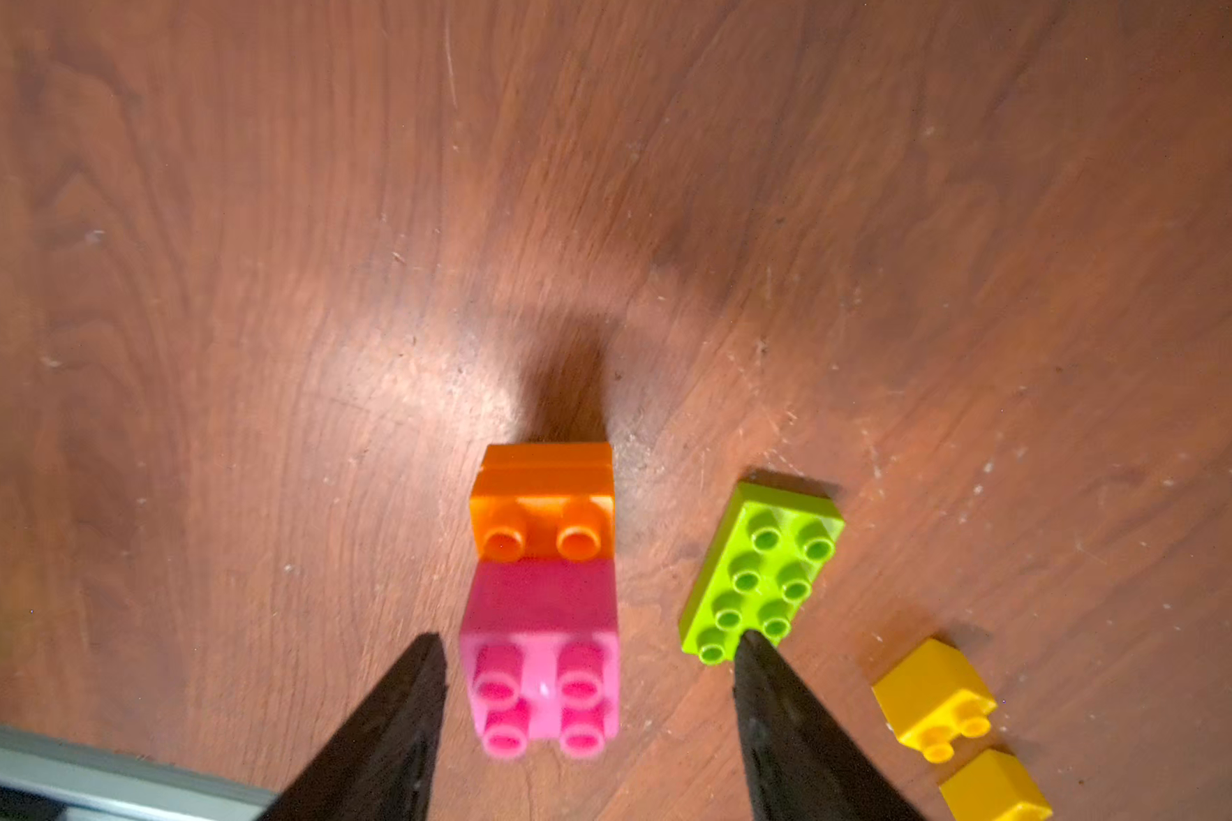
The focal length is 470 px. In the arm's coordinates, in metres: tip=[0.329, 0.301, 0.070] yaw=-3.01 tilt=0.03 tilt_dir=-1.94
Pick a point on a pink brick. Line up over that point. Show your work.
Pink brick: pixel (539, 657)
Spot straight below the gripper: (597, 662)
Error right in the picture ≈ -0.011 m
Error up in the picture ≈ 0.002 m
Picture right, in the arm's axes = (cos(yaw), sin(yaw)) = (cos(-3.01), sin(-3.01)) = (-0.991, -0.131)
Picture up, in the arm's axes = (-sin(yaw), cos(yaw)) = (0.131, -0.991)
Move = error right × picture right + error up × picture up = -0.011 × (-0.991, -0.131) + 0.002 × (0.131, -0.991) = (0.011, -0.001) m
Target = tip + move = (0.329, 0.301) + (0.011, -0.001) = (0.340, 0.300) m
Distance to move = √(0.011² + (-0.001)²) = 0.011 m
Lined up to begin with (within 0.02 m)? 0.011 < 0.02, so yes
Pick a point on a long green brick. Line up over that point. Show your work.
Long green brick: pixel (764, 570)
Spot straight below the gripper: (597, 662)
Error right in the picture ≈ 0.054 m
Error up in the picture ≈ -0.022 m (measured in the arm's xy plane; from this camera angle, the point appears above the landing spot)
Picture right, in the arm's axes = (cos(yaw), sin(yaw)) = (cos(-3.01), sin(-3.01)) = (-0.991, -0.131)
Picture up, in the arm's axes = (-sin(yaw), cos(yaw)) = (0.131, -0.991)
Move = error right × picture right + error up × picture up = 0.054 × (-0.991, -0.131) + (-0.022) × (0.131, -0.991) = (-0.056, 0.015) m
Target = tip + move = (0.329, 0.301) + (-0.056, 0.015) = (0.273, 0.316) m
Distance to move = √((-0.056)² + 0.015²) = 0.058 m
Lined up to begin with (within 0.02 m)? 0.058 ≥ 0.02, so no
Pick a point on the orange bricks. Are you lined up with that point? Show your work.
Orange bricks: pixel (542, 502)
Spot straight below the gripper: (597, 662)
Error right in the picture ≈ -0.012 m
Error up in the picture ≈ 0.023 m
Picture right, in the arm's axes = (cos(yaw), sin(yaw)) = (cos(-3.01), sin(-3.01)) = (-0.991, -0.131)
Picture up, in the arm's axes = (-sin(yaw), cos(yaw)) = (0.131, -0.991)
Move = error right × picture right + error up × picture up = -0.012 × (-0.991, -0.131) + 0.023 × (0.131, -0.991) = (0.015, -0.021) m
Target = tip + move = (0.329, 0.301) + (0.015, -0.021) = (0.344, 0.280) m
Distance to move = √(0.015² + (-0.021)²) = 0.026 m
Lined up (within 0.02 m)? 0.026 ≥ 0.02, so no
